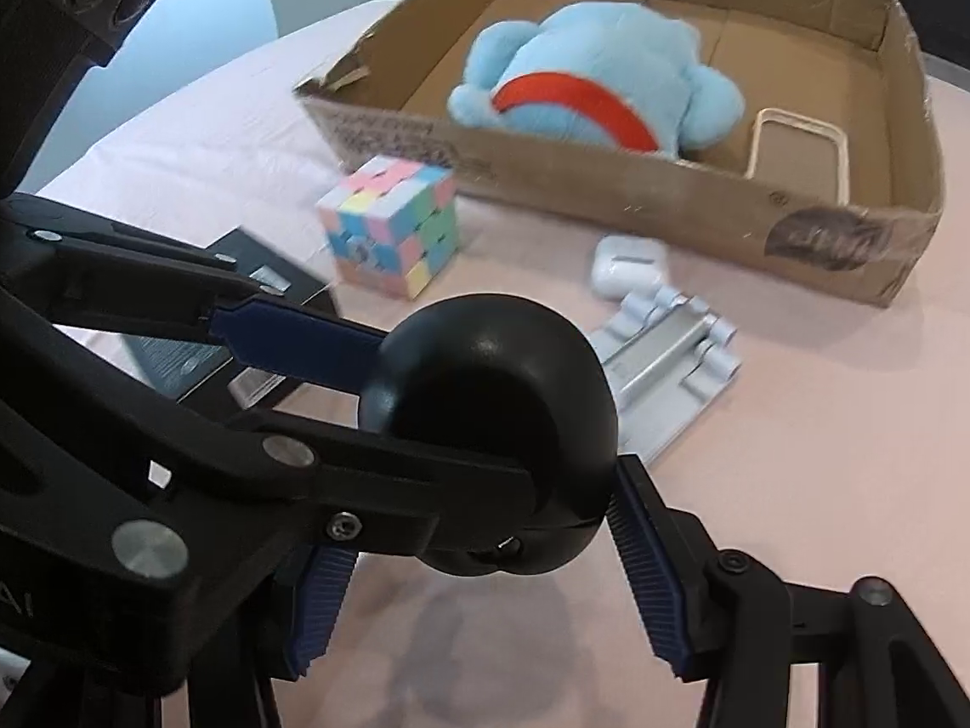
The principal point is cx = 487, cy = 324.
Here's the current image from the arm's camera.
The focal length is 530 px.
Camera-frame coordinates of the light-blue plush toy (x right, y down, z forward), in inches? [2.7, -5.2, 10.1]
